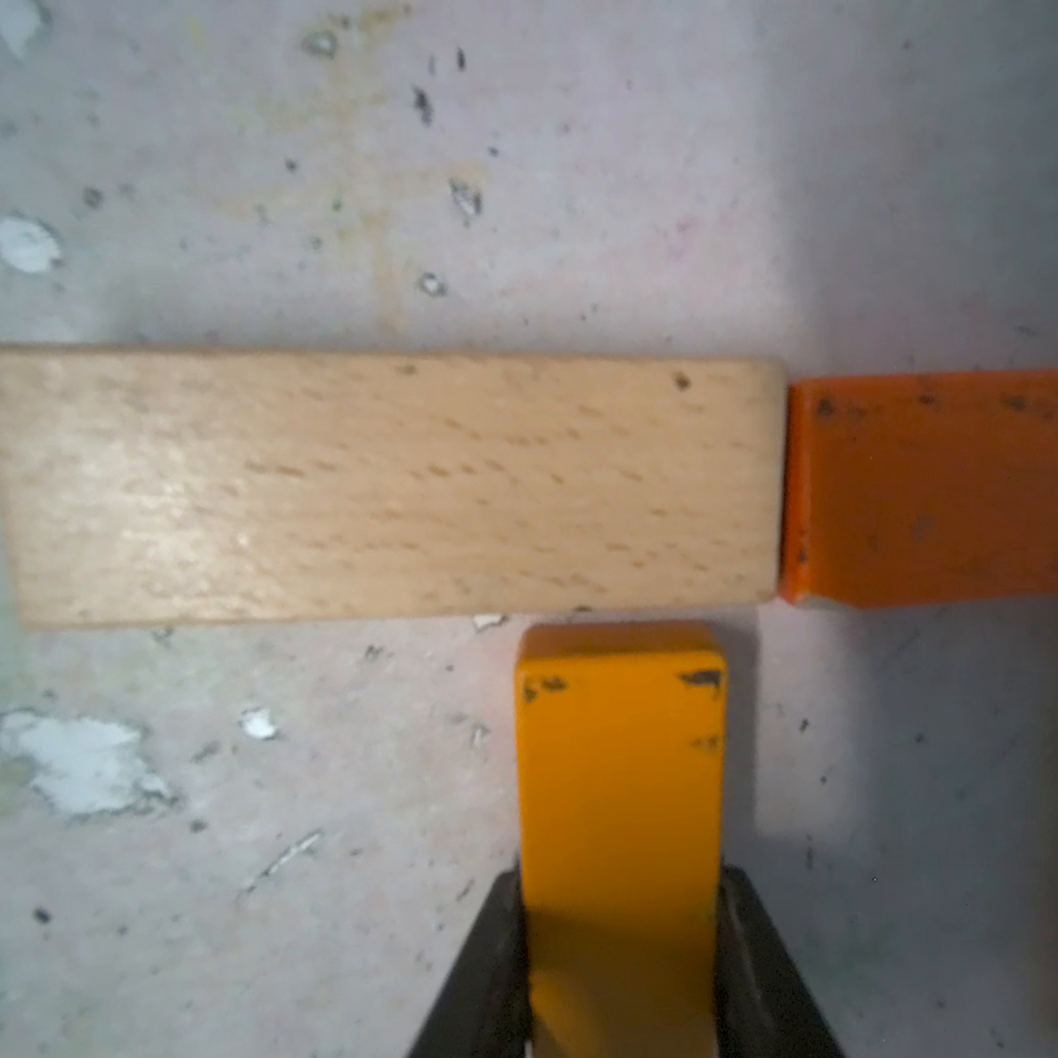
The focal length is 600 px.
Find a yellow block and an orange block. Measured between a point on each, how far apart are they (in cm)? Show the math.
Yellow block: pixel (619, 692), depth ≈ 7.8 cm
Orange block: pixel (981, 484), depth ≈ 8.1 cm
Difference in the image plane ≈ 5.5 cm
Depth difference = 8.1 - 7.8 = 0.3 cm
Total distance = √(difference in the image plane² + depth difference²) = √(5.5² + 0.3²) = 5.5 cm
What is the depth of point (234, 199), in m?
0.077
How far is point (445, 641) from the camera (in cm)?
9.0
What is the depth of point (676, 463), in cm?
7.6
